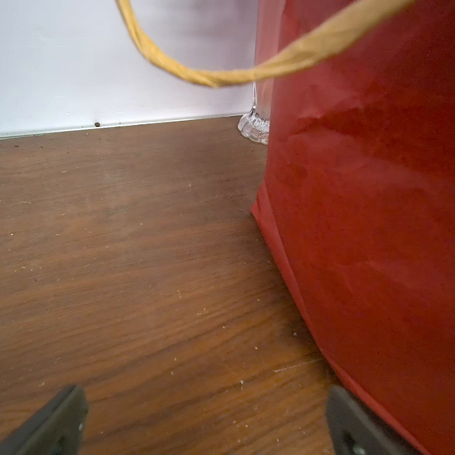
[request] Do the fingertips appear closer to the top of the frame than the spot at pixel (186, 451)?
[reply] yes
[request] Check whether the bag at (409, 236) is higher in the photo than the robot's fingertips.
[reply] yes
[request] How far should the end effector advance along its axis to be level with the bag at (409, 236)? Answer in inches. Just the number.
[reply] 1.6
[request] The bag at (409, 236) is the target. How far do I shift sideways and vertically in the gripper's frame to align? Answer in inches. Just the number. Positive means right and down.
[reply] +3.7, -1.5
